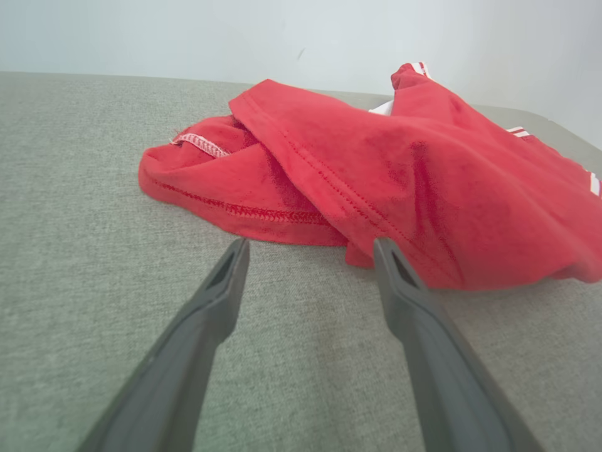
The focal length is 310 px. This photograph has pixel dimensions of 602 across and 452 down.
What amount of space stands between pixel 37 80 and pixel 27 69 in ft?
0.720

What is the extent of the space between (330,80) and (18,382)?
22.11 inches

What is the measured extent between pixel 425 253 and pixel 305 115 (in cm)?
9.6

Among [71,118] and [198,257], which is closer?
[198,257]

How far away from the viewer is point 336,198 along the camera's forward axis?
0.140 meters

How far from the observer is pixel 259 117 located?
17.9 centimetres

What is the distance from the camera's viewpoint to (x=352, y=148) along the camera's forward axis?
146 mm

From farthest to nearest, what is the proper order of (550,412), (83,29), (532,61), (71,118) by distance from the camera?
1. (532,61)
2. (83,29)
3. (71,118)
4. (550,412)

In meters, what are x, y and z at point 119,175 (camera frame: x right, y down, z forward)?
(-0.103, -0.029, 0.174)

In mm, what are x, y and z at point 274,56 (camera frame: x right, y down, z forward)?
(-42, -268, 489)

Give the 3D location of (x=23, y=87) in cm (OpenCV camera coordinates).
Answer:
(-21.6, -10.8, 23.4)

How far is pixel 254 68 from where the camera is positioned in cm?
49.0

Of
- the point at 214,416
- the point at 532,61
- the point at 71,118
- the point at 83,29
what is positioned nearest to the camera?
the point at 214,416

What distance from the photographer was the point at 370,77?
22.10 inches

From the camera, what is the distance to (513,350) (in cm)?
15.3

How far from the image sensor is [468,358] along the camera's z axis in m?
0.063

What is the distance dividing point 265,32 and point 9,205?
1.422ft

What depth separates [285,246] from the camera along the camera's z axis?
0.163 meters

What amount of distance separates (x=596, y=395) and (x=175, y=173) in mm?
248

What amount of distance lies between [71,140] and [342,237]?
179 millimetres

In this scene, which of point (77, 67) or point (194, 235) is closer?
point (194, 235)

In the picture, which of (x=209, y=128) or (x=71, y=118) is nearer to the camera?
(x=209, y=128)

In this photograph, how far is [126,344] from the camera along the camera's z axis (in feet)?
0.373
